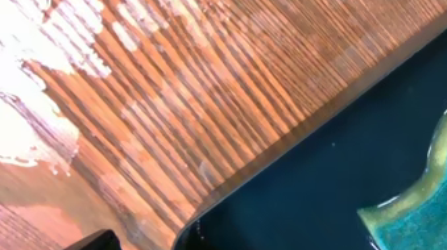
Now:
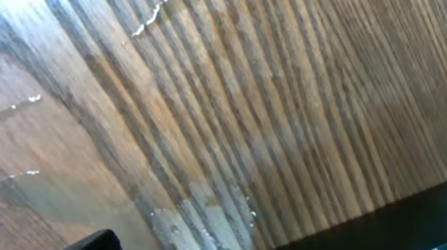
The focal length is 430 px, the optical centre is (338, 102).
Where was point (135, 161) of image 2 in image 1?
[68, 133]
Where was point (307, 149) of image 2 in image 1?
[210, 86]
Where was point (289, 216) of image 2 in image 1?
[216, 154]
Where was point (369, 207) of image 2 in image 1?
[284, 129]
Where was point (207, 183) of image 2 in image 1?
[136, 139]
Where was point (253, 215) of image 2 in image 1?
[184, 160]
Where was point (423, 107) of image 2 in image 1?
[298, 24]
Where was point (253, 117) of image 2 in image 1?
[155, 69]
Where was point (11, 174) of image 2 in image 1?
out of view
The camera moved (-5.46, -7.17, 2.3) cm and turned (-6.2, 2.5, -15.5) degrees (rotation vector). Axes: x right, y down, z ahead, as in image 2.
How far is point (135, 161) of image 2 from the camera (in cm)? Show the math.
In image 1: (68, 133)
Lens distortion: small
With the camera's turn undone = (68, 133) rotated by (6.2, -2.5, 15.5) degrees = (47, 9)
Parallax in y = 9 − 161 = -152 px
Pixels from centre = 9 − 102 = -93 px
Depth = (focal length × move down − pixels from centre × move ahead) / parallax = (430 × (-7.17) − (-93) × 2.3) / (-152) = (-3083.1 − (-213.9)) / (-152) = -2869.2 / (-152) = 18.9 cm
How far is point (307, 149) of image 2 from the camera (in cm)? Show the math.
In image 1: (210, 86)
Lens distortion: small
With the camera's turn undone = (210, 86) rotated by (6.2, -2.5, 15.5) degrees = (203, 2)
Parallax in y = 2 − 149 = -147 px
Pixels from centre = 2 − 102 = -100 px
Depth = (focal length × move down − pixels from centre × move ahead) / parallax = (430 × (-7.17) − (-100) × 2.3) / (-147) = (-3083.1 − (-230)) / (-147) = -2853.1 / (-147) = 19.4 cm
